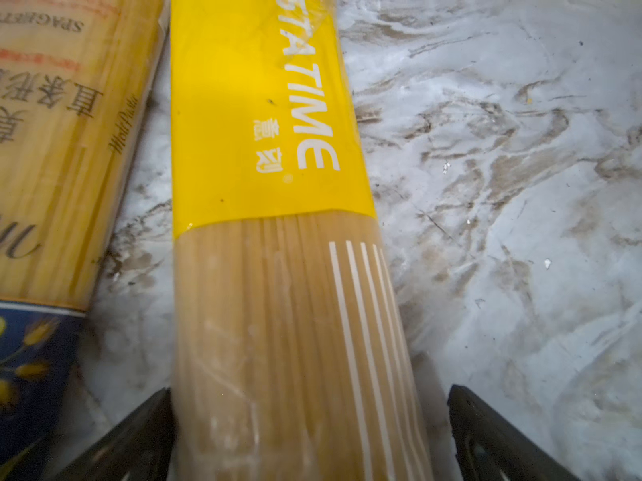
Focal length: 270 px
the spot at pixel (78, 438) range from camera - 9.0 centimetres.
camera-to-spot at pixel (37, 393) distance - 8.1 centimetres.
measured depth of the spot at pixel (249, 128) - 10.1 centimetres.
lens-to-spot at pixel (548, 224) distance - 12.7 centimetres.
